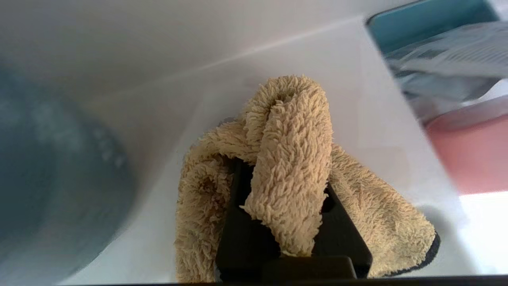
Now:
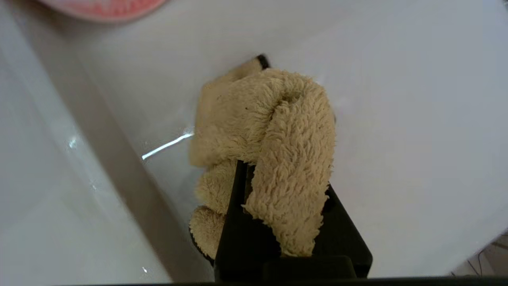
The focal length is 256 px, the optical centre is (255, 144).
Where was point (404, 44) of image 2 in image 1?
out of view
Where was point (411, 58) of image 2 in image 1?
out of view
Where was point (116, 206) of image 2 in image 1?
out of view
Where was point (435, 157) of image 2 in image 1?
out of view
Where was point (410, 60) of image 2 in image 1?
out of view
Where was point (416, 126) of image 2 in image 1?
out of view
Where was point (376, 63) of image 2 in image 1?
out of view
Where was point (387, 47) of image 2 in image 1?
out of view
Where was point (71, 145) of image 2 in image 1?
out of view
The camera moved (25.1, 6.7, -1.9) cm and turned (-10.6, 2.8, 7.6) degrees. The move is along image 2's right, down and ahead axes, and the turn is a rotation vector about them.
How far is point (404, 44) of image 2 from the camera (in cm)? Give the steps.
Same point in image 1: out of view, so can't triangulate
Estimated depth ≈ 24.3 cm
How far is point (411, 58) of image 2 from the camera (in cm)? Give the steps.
Same point in image 1: out of view, so can't triangulate
Estimated depth ≈ 24.4 cm
